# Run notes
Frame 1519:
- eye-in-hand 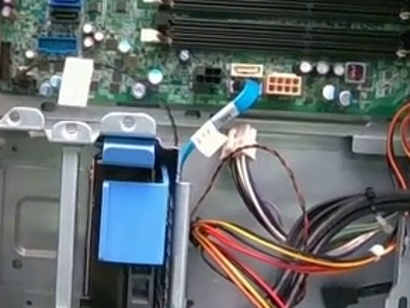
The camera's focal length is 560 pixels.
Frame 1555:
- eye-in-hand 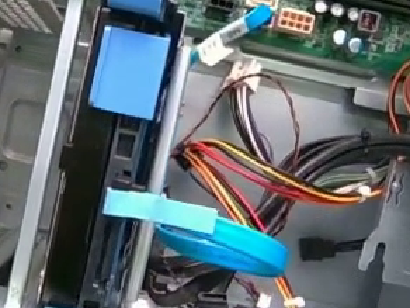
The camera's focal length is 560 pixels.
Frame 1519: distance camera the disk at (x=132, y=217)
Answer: Roughly 17.6 centimetres from the viewpoint.
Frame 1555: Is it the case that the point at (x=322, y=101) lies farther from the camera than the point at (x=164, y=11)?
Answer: yes
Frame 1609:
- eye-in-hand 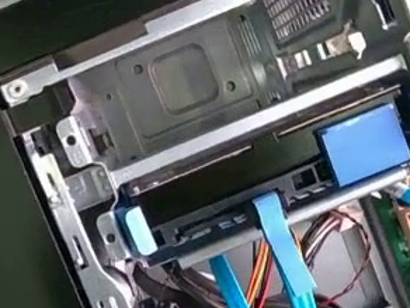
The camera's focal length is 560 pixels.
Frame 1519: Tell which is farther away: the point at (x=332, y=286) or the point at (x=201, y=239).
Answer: It's the point at (x=332, y=286).
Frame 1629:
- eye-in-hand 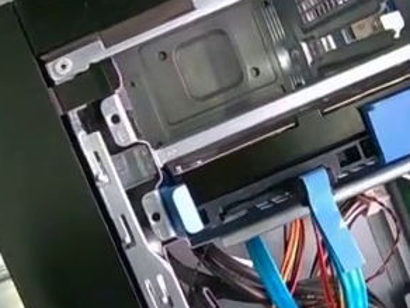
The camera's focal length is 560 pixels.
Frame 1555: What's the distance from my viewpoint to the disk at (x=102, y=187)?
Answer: About 17.8 centimetres from the camera.
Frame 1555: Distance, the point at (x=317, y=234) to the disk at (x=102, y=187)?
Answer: Around 19.8 centimetres.
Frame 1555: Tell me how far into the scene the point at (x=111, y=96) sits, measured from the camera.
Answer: Roughly 17.4 centimetres.
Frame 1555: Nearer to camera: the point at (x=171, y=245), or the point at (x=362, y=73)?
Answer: The point at (x=171, y=245), by the look of it.
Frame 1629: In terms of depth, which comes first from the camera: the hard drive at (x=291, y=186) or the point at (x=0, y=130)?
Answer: The point at (x=0, y=130) is the nearer one.
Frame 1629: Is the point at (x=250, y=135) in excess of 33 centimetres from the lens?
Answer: no
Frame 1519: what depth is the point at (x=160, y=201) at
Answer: That's 17.7 centimetres.
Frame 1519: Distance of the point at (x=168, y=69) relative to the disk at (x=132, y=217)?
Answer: Roughly 15.3 centimetres.
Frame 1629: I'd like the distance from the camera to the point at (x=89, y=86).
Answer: 17.4 centimetres or so.
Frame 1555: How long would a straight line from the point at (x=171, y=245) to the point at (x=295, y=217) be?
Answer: 13.2 centimetres or so.
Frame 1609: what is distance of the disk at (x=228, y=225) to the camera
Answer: I'd say 20.5 centimetres.
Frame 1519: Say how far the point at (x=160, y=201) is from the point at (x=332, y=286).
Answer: The distance is about 20.3 centimetres.
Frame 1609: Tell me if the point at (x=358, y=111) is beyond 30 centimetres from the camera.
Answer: no
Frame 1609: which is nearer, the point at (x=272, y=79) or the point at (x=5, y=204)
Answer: The point at (x=5, y=204) is the nearer one.
